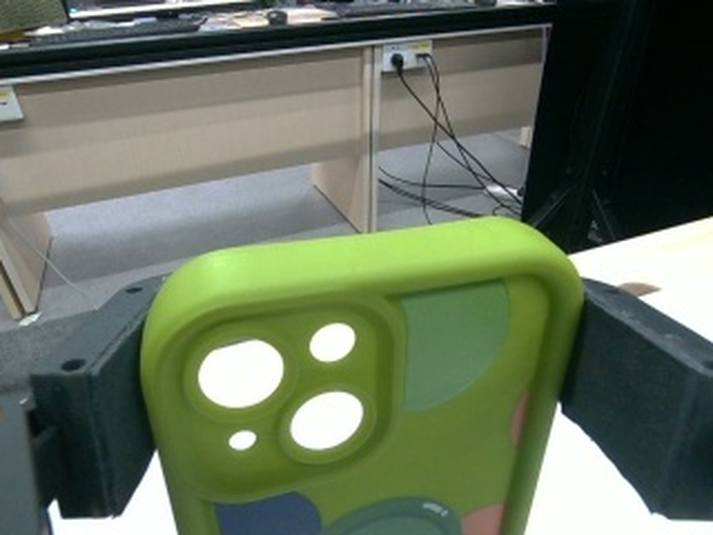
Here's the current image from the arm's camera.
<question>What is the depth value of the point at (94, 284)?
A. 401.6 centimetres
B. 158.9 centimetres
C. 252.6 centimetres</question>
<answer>B.</answer>
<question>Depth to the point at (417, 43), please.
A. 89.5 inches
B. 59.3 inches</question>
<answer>B.</answer>
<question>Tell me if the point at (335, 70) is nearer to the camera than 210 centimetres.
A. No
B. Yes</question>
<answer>B.</answer>
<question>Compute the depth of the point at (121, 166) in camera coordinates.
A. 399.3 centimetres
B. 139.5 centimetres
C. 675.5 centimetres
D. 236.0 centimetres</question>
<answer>B.</answer>
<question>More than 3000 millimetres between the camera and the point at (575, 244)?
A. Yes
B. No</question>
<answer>B.</answer>
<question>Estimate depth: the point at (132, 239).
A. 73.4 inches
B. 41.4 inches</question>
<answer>A.</answer>
